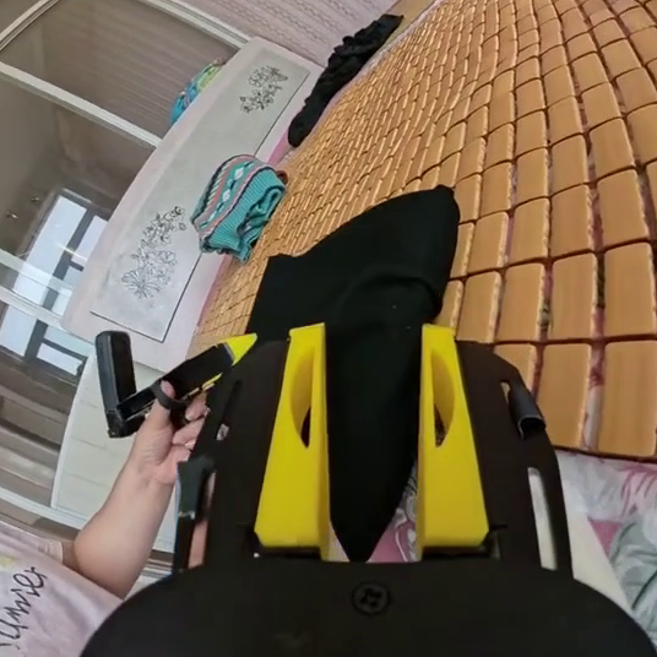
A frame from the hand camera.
Q1. In this picture, how far from the camera is point <212, 96>?
A1. Approximately 158.8 cm.

Q2. Measure the straight-line distance from point <212, 96> to point <562, 155>.
A2. Approximately 199.8 cm.

Q3. Find the real distance, not the image one, between point <636, 316> and point <532, 196>.
A3. Approximately 9.9 cm.

